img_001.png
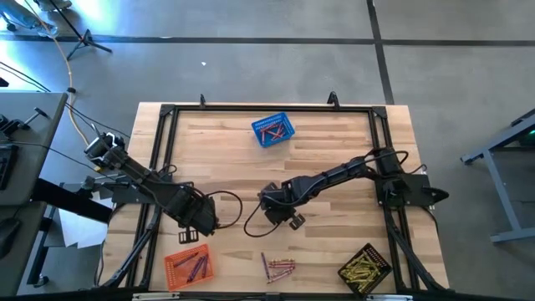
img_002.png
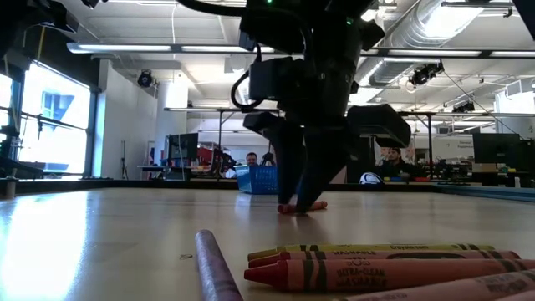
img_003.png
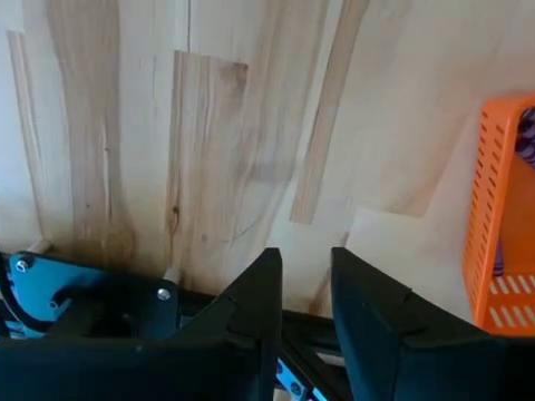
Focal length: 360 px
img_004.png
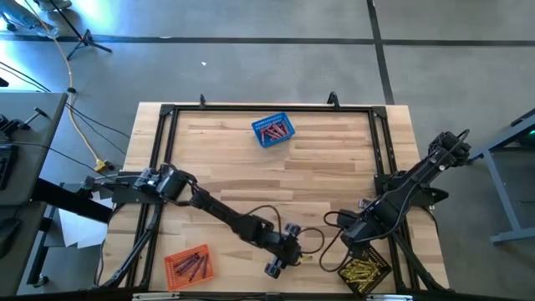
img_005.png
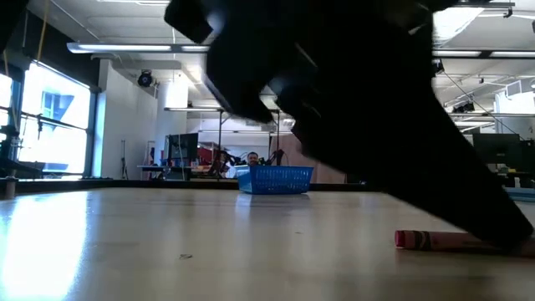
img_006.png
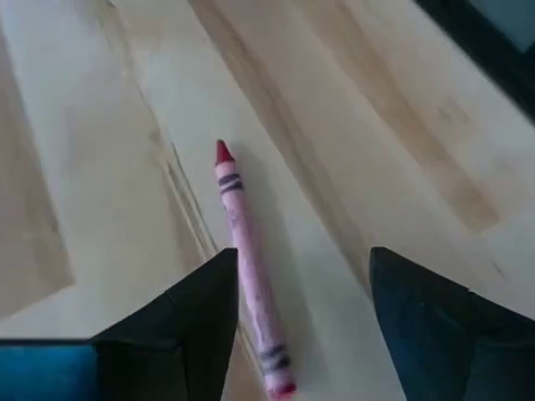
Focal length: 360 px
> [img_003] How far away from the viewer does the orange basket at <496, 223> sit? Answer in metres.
~0.180 m
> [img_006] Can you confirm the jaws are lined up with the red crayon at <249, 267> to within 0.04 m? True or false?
true
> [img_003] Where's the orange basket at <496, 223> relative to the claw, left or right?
right
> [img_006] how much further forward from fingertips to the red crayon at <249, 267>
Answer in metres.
~0.012 m
